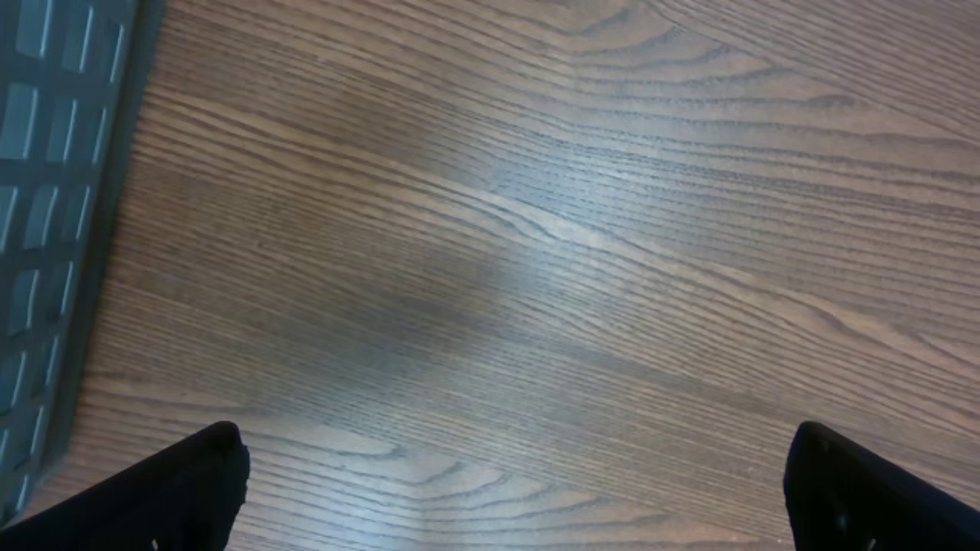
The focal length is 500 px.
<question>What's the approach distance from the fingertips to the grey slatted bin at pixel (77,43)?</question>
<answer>14 centimetres.</answer>
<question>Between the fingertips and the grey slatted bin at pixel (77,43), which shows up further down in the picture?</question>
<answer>The fingertips are further down in the picture.</answer>
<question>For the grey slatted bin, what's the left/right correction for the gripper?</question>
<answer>Around 16 centimetres left.</answer>
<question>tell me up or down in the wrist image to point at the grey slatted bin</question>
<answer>Move the hand up.</answer>
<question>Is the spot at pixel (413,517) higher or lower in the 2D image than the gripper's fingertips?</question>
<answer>The spot at pixel (413,517) is lower in the 2D image.</answer>
